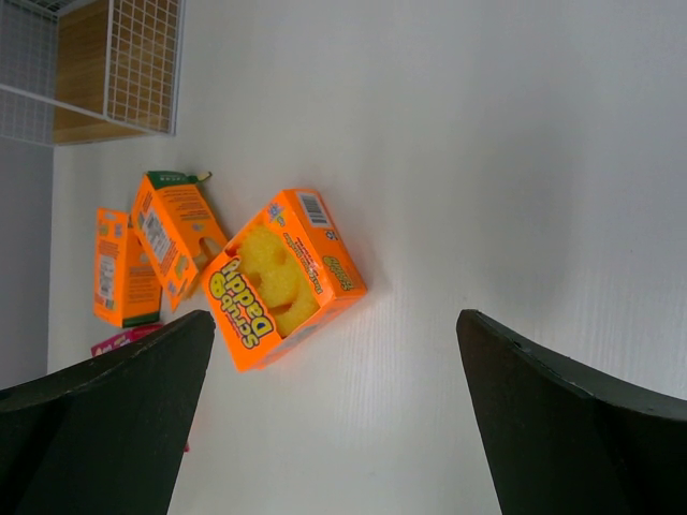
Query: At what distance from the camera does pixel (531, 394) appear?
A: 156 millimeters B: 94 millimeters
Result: B
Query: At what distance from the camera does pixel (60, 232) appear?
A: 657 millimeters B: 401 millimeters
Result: A
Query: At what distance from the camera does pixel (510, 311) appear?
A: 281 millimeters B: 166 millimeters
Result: A
